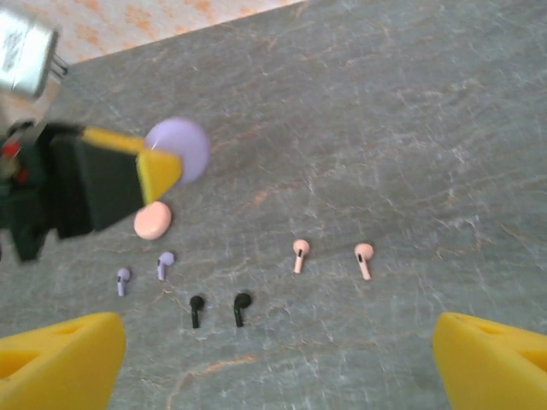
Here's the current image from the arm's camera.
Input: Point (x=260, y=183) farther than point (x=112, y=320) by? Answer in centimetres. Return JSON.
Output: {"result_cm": 30.5}
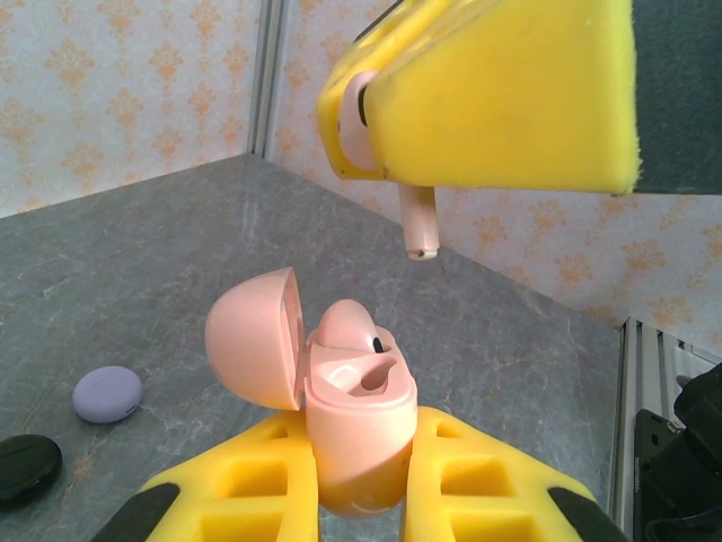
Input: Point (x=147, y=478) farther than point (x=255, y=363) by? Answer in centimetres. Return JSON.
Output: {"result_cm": 24.8}
